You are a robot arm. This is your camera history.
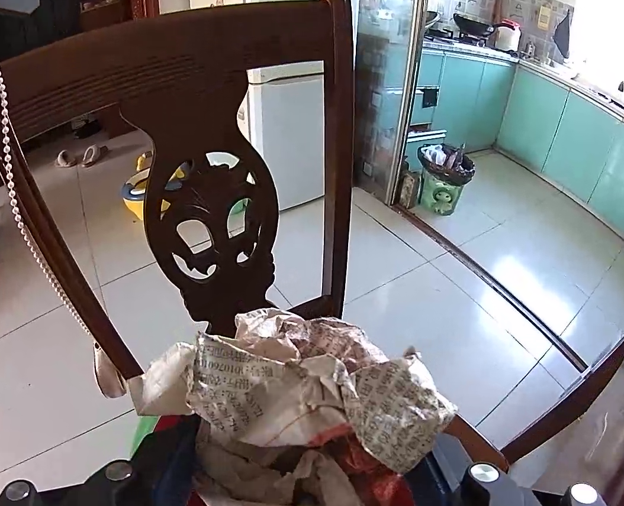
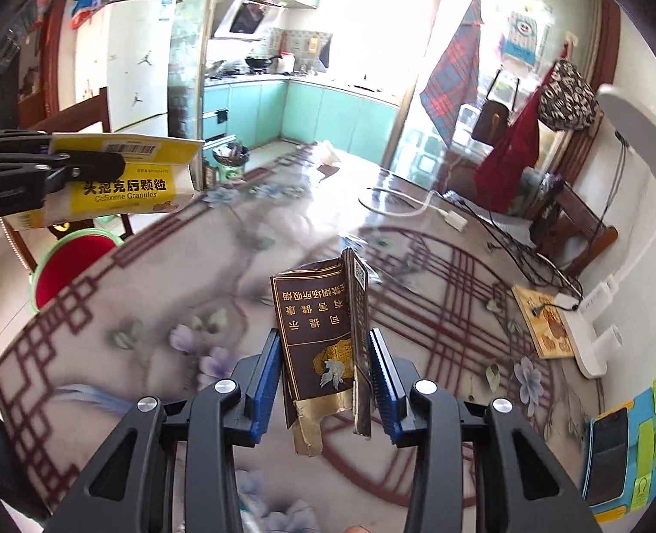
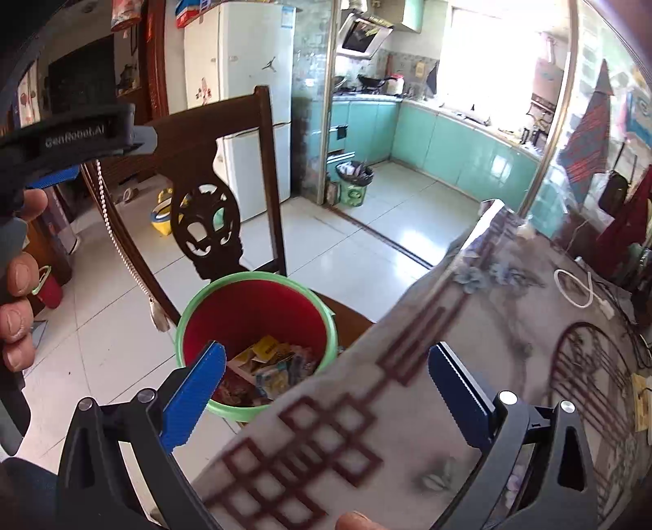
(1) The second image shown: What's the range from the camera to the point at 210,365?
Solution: 22.3 centimetres.
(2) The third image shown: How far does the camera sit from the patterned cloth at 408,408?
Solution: 21.1 centimetres.
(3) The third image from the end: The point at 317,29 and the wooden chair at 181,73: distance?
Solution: 16.7 centimetres.
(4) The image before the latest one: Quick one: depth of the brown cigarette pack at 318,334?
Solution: 11.2 centimetres.
